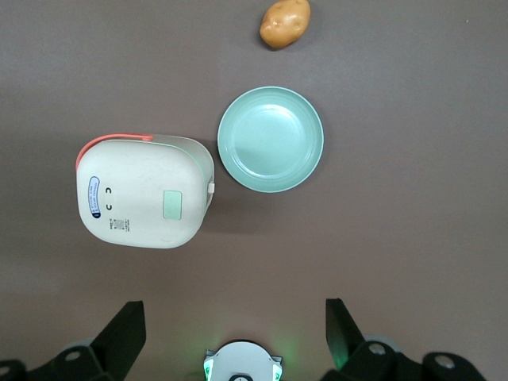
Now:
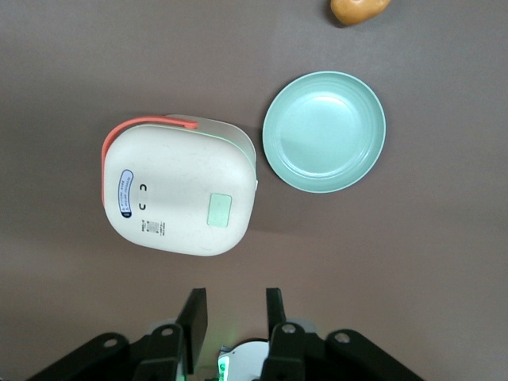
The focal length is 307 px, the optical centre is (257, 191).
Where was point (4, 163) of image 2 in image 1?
[0, 190]
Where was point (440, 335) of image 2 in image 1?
[411, 322]
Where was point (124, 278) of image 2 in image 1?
[110, 288]
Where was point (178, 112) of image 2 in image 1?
[146, 133]
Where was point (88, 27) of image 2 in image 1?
[67, 70]
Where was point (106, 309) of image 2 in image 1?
[96, 321]
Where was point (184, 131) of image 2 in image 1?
[139, 142]
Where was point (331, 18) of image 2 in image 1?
[264, 44]
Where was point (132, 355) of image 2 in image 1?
on the gripper
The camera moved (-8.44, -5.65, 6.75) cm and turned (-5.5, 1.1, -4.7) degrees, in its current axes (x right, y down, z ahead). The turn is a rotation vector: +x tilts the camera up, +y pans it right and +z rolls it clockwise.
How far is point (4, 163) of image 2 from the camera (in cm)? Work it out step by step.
Same point in image 1: (0, 190)
Lens distortion: small
With the camera's turn undone = (0, 190) rotated by (5.5, -1.1, 4.7) degrees = (-10, 138)
Parallax in y = 138 − 163 = -25 px
Pixels from centre = 138 − 191 = -53 px
Depth = (focal length × move down − pixels from centre × move ahead) / parallax = (307 × (-5.65) − (-53) × 6.75) / (-25) = (-1734.55 − (-357.75)) / (-25) = -1376.8 / (-25) = 55.1 cm
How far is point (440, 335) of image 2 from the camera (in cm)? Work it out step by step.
Same point in image 1: (411, 322)
Lens distortion: small
With the camera's turn undone = (411, 322) rotated by (5.5, -1.1, 4.7) degrees = (389, 299)
Parallax in x = 389 − 440 = -51 px
Pixels from centre = 389 − 257 = 132 px
Depth = (focal length × move right − pixels from centre × move ahead) / parallax = (307 × (-8.44) − 132 × 6.75) / (-51) = (-2591.08 − 891) / (-51) = -3482.08 / (-51) = 68.3 cm
